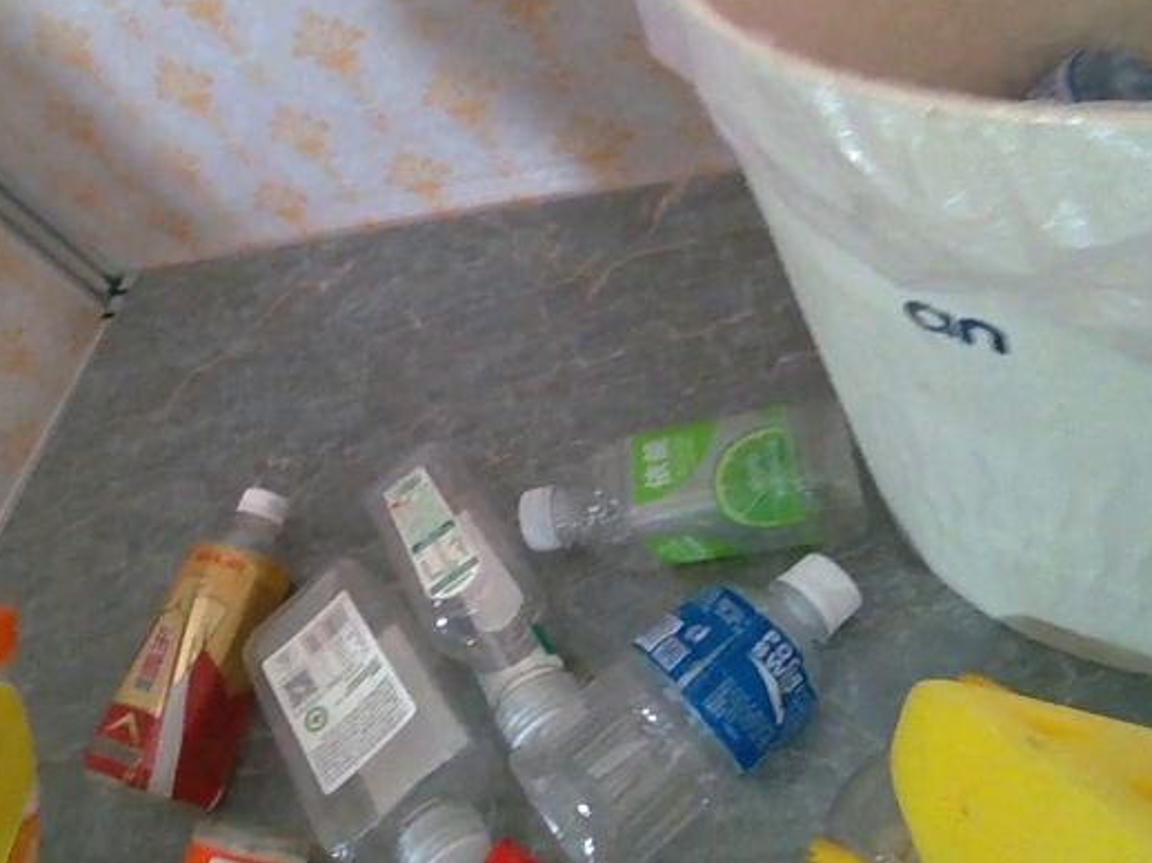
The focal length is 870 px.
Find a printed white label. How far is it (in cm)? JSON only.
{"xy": [343, 697], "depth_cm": 42.8}
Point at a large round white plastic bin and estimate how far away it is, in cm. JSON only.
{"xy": [857, 18], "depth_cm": 32.1}
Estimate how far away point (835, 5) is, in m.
0.312
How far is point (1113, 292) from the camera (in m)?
0.144
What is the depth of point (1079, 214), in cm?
13.4
